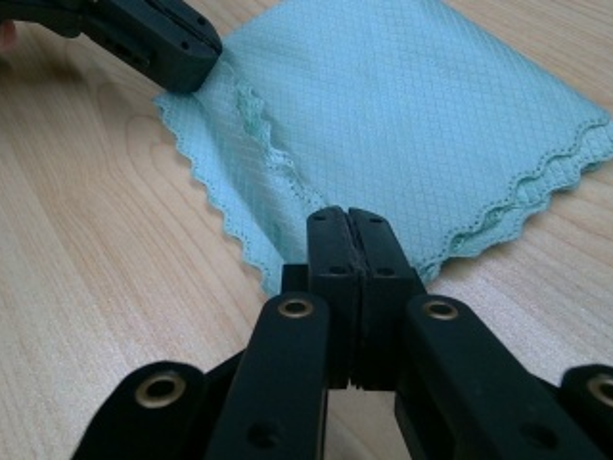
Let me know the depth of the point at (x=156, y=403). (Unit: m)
The camera is 0.054 m from the point at (x=156, y=403).
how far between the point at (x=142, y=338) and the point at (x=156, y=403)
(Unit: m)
Roughly 0.074 m in a straight line.
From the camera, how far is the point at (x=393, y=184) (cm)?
The point at (x=393, y=184) sits about 11.9 cm away.
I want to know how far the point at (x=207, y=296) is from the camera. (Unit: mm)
Looks like 127 mm.
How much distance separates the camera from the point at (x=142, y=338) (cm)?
About 12.3 cm.
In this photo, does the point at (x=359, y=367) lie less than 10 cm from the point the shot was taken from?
yes
